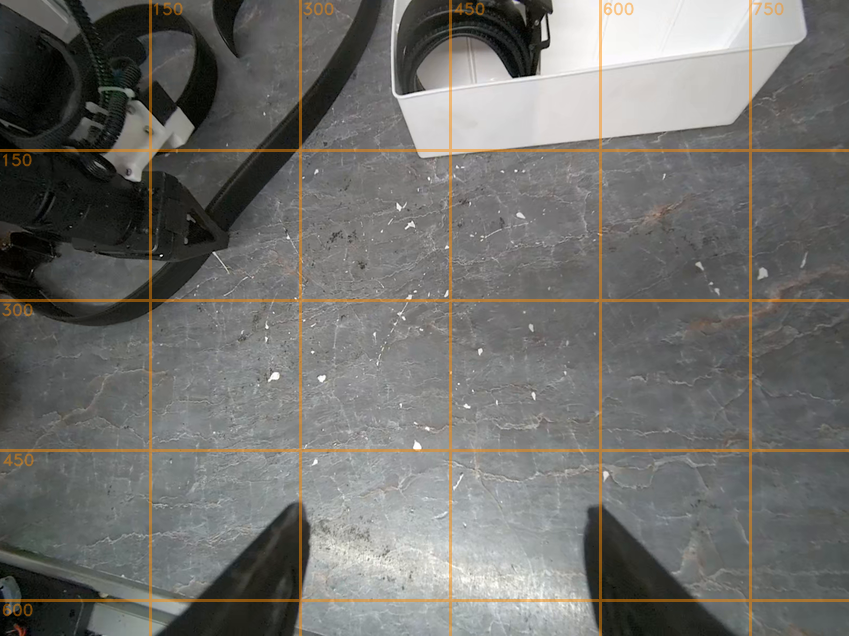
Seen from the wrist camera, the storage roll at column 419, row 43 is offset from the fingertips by 3 cm left.
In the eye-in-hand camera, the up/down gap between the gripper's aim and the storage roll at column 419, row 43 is 15 cm up.
